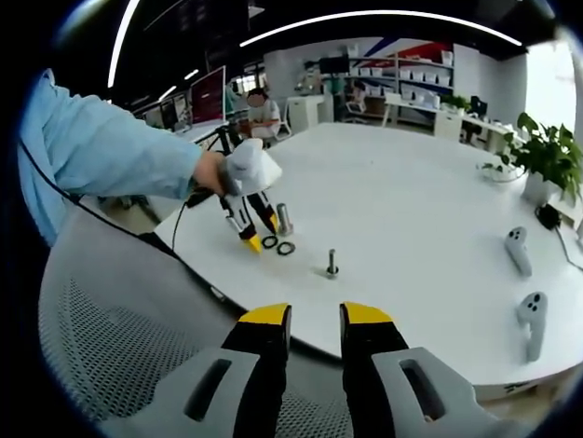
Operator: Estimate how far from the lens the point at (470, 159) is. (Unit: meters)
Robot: about 0.595 m
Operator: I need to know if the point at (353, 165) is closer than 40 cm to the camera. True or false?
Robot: false
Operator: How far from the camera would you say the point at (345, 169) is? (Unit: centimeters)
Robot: about 61.2 cm
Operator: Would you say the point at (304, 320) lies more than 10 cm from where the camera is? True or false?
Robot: true
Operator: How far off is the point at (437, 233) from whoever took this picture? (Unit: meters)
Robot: about 0.333 m
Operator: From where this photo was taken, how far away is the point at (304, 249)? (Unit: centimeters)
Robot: about 37.0 cm
